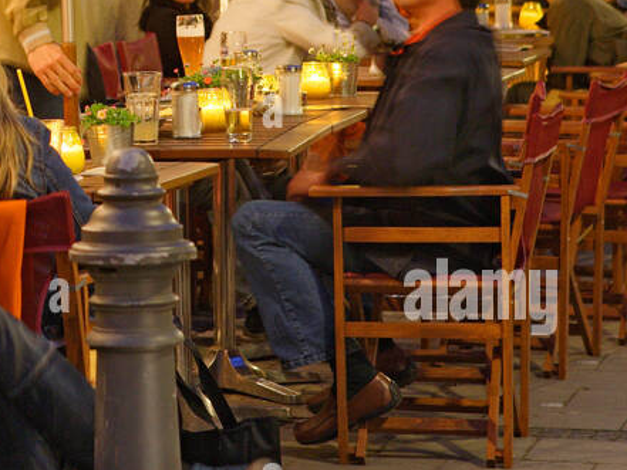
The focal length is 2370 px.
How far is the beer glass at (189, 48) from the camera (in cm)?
864.8
